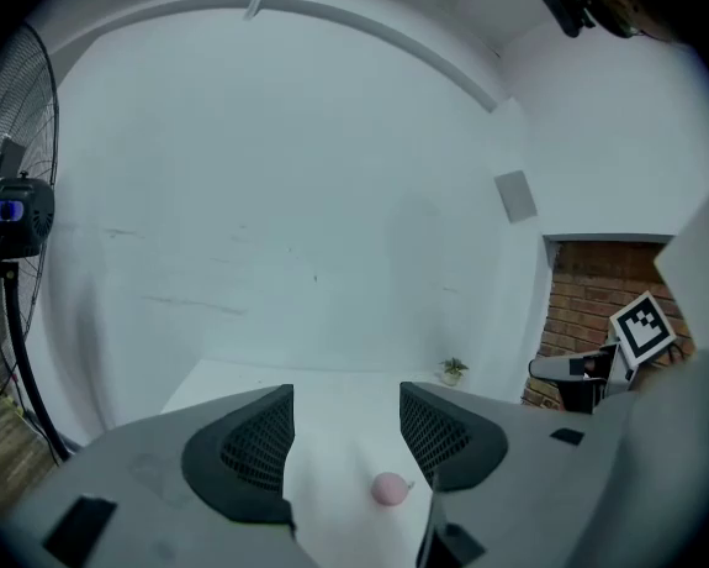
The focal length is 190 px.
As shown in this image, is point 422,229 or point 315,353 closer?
point 315,353

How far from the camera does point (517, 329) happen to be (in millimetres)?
628

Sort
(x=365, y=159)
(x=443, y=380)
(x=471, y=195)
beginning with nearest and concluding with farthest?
1. (x=365, y=159)
2. (x=443, y=380)
3. (x=471, y=195)

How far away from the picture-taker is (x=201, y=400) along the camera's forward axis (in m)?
0.23

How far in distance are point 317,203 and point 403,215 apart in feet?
0.81

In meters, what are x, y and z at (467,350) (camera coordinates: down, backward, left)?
(0.270, -0.689, -0.477)

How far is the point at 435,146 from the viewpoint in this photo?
1.785 feet

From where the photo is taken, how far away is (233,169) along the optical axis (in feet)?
1.13

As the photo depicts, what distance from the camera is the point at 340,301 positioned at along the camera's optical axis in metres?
0.47

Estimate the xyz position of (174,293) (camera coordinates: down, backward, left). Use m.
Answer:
(0.015, -0.317, 0.406)

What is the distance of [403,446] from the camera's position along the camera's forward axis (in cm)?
25.7

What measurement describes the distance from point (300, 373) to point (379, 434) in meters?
0.24

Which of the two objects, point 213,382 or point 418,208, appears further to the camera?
point 418,208

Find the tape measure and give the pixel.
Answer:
(389, 489)

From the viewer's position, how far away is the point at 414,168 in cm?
51.9

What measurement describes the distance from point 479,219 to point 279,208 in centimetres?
71.3

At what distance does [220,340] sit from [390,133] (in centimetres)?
73.1

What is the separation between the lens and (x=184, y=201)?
1.015 feet
